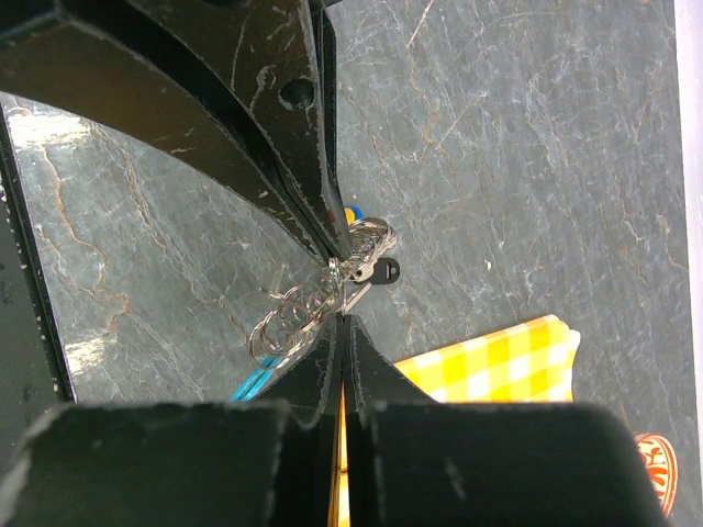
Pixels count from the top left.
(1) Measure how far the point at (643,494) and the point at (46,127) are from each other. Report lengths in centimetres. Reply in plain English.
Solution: Straight-line distance, the point at (643,494) to the point at (46,127): 31.8 cm.
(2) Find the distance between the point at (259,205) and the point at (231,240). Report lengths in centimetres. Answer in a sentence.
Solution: The segment joining the point at (259,205) and the point at (231,240) has a length of 19.3 cm.
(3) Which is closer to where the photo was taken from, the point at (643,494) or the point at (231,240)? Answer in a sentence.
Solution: Looking at the point at (643,494) and the point at (231,240), the camera sits closer to the point at (643,494).
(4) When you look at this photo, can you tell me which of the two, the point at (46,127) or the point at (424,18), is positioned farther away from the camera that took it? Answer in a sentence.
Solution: Between the point at (46,127) and the point at (424,18), the one lying at greater depth is the point at (424,18).
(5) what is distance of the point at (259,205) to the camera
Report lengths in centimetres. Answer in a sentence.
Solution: The camera sees the point at (259,205) at a depth of 12.1 cm.
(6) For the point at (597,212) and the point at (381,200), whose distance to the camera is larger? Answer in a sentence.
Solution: As for the point at (597,212) and the point at (381,200), the farther away is the point at (597,212).
